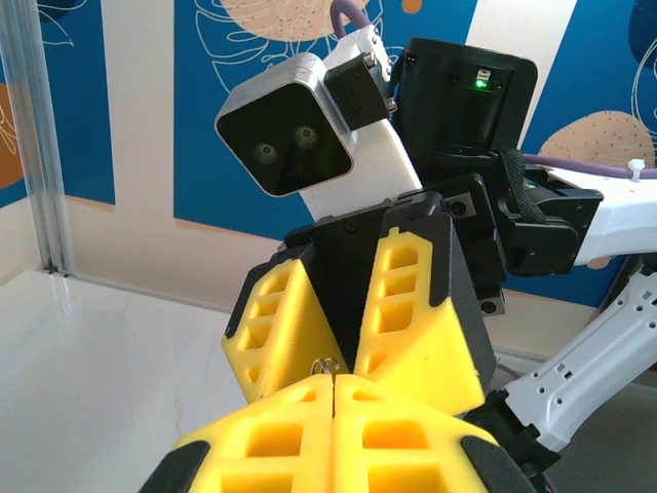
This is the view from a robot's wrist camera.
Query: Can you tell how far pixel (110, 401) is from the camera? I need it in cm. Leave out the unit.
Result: 52.1
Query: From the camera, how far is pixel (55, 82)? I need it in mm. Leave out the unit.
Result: 646
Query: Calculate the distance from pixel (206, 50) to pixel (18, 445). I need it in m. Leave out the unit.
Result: 0.561
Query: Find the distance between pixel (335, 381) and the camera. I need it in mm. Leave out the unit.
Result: 86
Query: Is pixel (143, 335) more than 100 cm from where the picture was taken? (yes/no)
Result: no
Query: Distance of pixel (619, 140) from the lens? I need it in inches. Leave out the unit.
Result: 22.9
